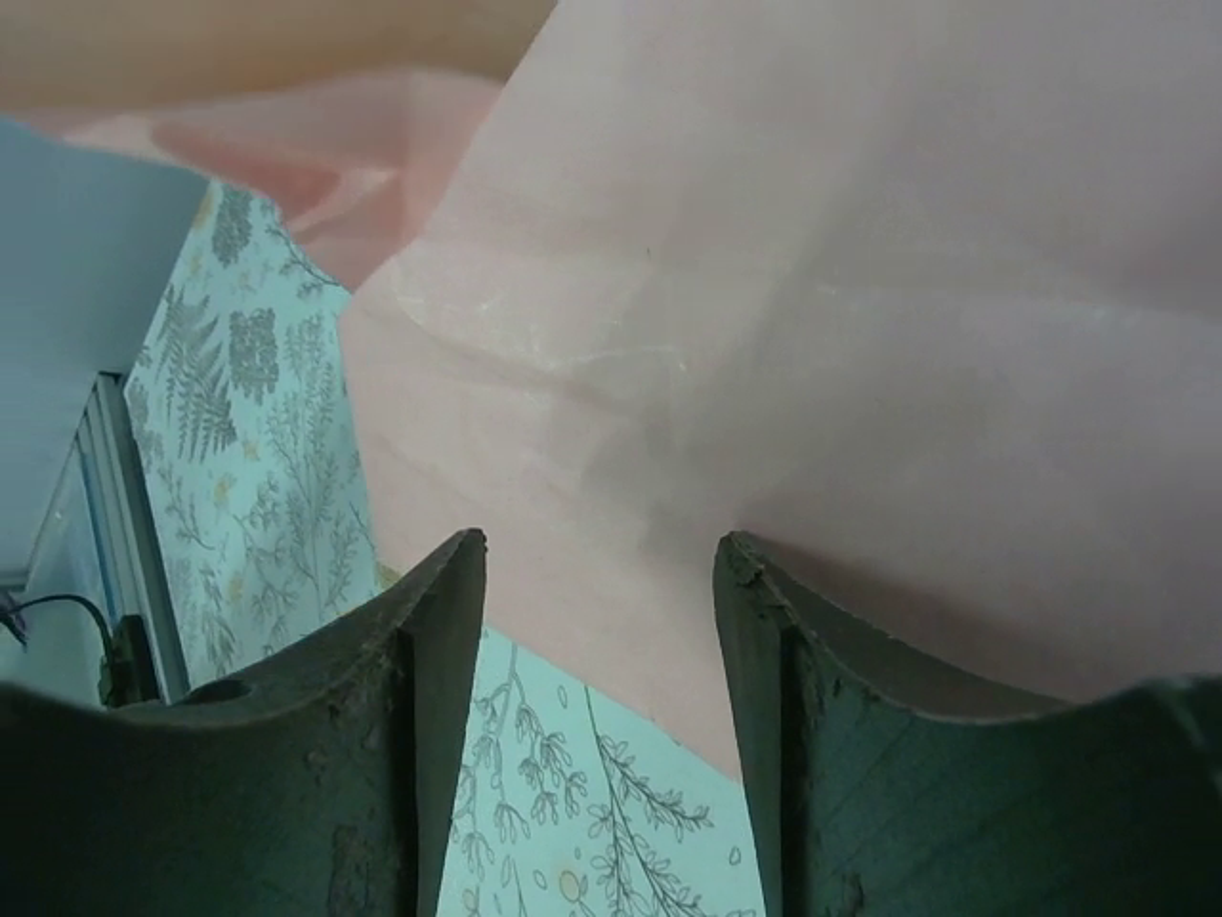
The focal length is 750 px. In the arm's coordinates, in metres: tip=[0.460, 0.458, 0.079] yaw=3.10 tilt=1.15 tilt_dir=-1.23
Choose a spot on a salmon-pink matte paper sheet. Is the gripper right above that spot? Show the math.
Salmon-pink matte paper sheet: at (837, 277)
Spot straight below the gripper: (714, 548)
Error right in the image ≈ 0.038 m
Error up in the image ≈ 0.059 m
Image right, in the arm's axes = (cos(yaw), sin(yaw)) = (cos(3.10), sin(3.10)) = (-0.999, 0.042)
Image up, in the arm's axes = (-sin(yaw), cos(yaw)) = (-0.042, -0.999)
Move = error right × image right + error up × image up = 0.038 × (-0.999, 0.042) + 0.059 × (-0.042, -0.999) = (-0.040, -0.057) m
Goal = tip + move = (0.460, 0.458) + (-0.040, -0.057) = (0.420, 0.401) m
Length of the move = √((-0.040)² + (-0.057)²) = 0.070 m
Lined up (within 0.02 m)? 0.070 ≥ 0.02, so no
